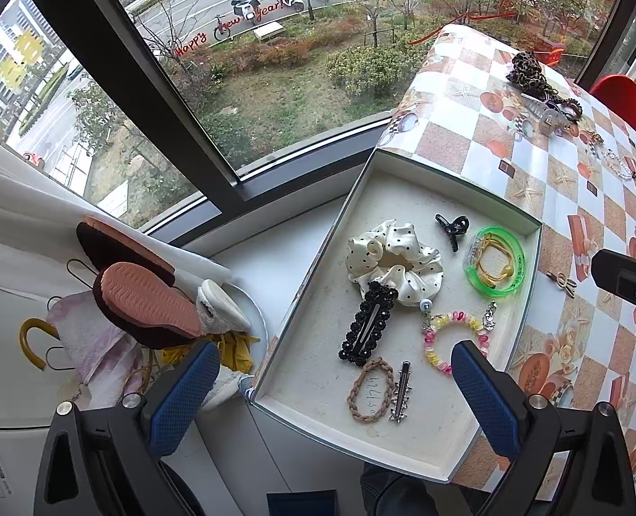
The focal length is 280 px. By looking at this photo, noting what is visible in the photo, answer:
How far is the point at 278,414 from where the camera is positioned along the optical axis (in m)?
0.232

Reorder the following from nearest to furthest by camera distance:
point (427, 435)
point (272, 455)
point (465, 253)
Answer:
point (427, 435) → point (465, 253) → point (272, 455)

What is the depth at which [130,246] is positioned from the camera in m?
0.411

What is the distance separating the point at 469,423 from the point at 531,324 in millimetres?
132

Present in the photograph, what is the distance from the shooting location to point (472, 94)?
0.335m

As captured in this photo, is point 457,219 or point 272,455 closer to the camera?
point 457,219

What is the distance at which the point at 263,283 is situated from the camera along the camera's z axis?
899 millimetres

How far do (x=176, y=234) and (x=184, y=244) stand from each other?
0.048 m

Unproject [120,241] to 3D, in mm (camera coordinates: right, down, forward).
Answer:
(-338, -29, 388)

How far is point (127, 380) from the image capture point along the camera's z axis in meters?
0.367

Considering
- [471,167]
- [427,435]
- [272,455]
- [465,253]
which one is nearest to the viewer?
[427,435]

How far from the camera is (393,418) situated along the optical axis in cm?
23.5

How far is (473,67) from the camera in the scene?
354mm

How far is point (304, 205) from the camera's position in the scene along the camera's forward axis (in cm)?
90.2

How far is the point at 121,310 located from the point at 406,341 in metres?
0.348

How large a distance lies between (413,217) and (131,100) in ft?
1.616

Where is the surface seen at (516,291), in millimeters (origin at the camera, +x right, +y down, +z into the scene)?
(217, 36, 248)

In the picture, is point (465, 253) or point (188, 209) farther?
point (188, 209)

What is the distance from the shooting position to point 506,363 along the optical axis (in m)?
0.208

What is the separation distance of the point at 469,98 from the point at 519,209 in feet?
0.711

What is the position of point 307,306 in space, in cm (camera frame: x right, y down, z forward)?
(-1.1, 4.9, 28.0)

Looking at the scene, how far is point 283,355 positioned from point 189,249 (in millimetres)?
717

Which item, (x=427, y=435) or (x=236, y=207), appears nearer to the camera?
(x=427, y=435)
